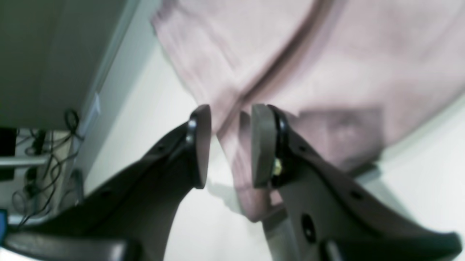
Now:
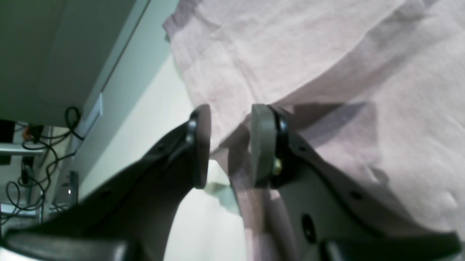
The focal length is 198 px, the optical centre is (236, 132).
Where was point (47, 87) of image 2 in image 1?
[47, 91]
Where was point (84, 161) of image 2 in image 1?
[86, 159]
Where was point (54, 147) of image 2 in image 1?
[56, 152]
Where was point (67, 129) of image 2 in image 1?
[68, 132]
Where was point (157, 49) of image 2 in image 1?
[147, 42]
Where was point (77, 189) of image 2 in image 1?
[81, 185]
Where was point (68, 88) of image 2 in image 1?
[66, 91]
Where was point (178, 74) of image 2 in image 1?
[166, 60]
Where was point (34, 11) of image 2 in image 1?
[32, 19]
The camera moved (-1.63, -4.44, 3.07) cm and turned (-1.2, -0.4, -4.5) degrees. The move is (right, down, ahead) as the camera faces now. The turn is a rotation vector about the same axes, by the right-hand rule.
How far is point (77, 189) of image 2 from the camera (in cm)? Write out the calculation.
Same point in image 1: (81, 185)
Lens distortion: small
Corrected for the turn = (81, 185) rotated by (1.2, 0.4, 4.5) degrees = (80, 168)
Disparity in y = 168 - 189 = -21 px
Pixels from centre = 168 - 132 = 36 px
Depth = (focal length * move down - pixels from centre * move ahead) / disparity = (198 * (-4.44) - 36 * 3.07) / (-21) = (-879.12 - 110.52) / (-21) = -989.64 / (-21) = 47.1 cm
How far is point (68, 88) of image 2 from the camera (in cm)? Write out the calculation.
Same point in image 1: (66, 91)
Lens distortion: small
Corrected for the turn = (66, 91) rotated by (1.2, 0.4, 4.5) degrees = (71, 74)
Disparity in y = 74 - 88 = -14 px
Pixels from centre = 74 - 132 = -58 px
Depth = (focal length * move down - pixels from centre * move ahead) / disparity = (198 * (-4.44) - (-58) * 3.07) / (-14) = (-879.12 - (-178.06)) / (-14) = -701.06 / (-14) = 50.1 cm
